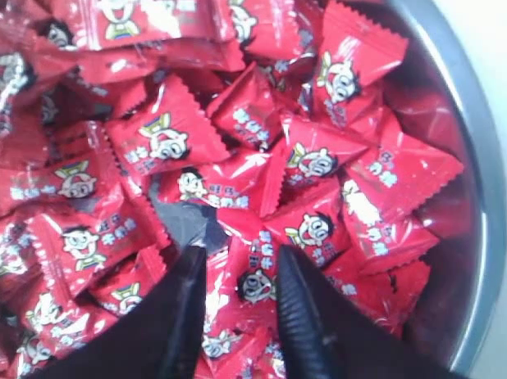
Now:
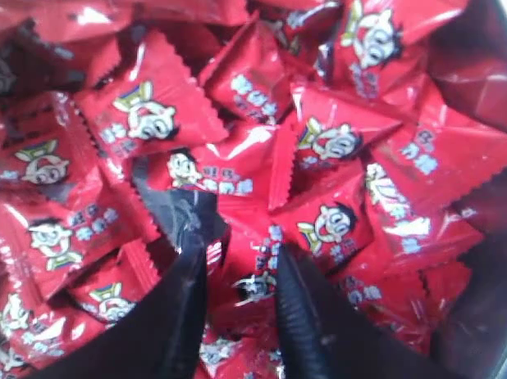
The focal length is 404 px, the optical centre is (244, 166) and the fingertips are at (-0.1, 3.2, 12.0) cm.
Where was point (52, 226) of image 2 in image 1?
[82, 232]
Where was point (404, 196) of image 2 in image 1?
[374, 207]
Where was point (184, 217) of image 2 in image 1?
[191, 227]
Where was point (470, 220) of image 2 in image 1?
[428, 227]
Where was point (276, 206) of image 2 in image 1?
[266, 213]
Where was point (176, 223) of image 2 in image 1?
[184, 232]
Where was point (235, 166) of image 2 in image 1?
[235, 184]
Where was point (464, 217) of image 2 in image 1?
[424, 225]
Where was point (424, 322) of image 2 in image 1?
[395, 314]
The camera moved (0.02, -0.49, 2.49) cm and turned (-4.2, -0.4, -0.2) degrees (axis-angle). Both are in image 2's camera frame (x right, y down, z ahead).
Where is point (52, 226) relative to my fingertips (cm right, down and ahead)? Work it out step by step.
Match in image 1: (82, 232)
Lens distortion: small
With the camera's turn undone = (82, 232) rotated by (4.2, 0.4, 0.2) degrees = (87, 201)
Shift in x = 87 − 52 = 35 px
Pixels from centre = 87 − 244 = -157 px
Depth = (focal length × move right − pixels from centre × move ahead) / shift = (404 × 0.02 − (-157) × 2.49) / 35 = (8.08 − (-390.93)) / 35 = 399.01 / 35 = 11.4 cm
Right of the camera = (x − centre x) × depth / focal length = (52 − 244) × 11.4 / 404 = -5.4 cm
Down from the camera = (y − centre y) × depth / focal length = (226 − 166) × 11.4 / 404 = 1.7 cm
Offset = (right, down, depth) − fingertips = (-5.4, 1.7, 11.4) − (-0.1, 3.2, 12.0) = (-5.3, -1.5, -0.6) cm
Would the fingertips close on that exact spot? no
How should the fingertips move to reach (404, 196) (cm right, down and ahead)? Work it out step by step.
Match in image 1: (374, 207)
Lens distortion: small
With the camera's turn undone = (374, 207) rotated by (4.2, 0.4, 0.2) degrees = (376, 178)
Shift in x = 376 − 404 = -28 px
Pixels from centre = 376 − 244 = 132 px
Depth = (focal length × move right − pixels from centre × move ahead) / shift = (404 × 0.02 − 132 × 2.49) / (-28) = (8.08 − 328.68) / (-28) = -320.6 / (-28) = 11.5 cm
Right of the camera = (x − centre x) × depth / focal length = (404 − 244) × 11.5 / 404 = 4.6 cm
Down from the camera = (y − centre y) × depth / focal length = (196 − 166) × 11.5 / 404 = 0.9 cm
Offset = (right, down, depth) − fingertips = (4.6, 0.9, 11.5) − (-0.1, 3.2, 12.0) = (4.7, -2.3, -0.5) cm
Would the fingertips close on that exact spot? no
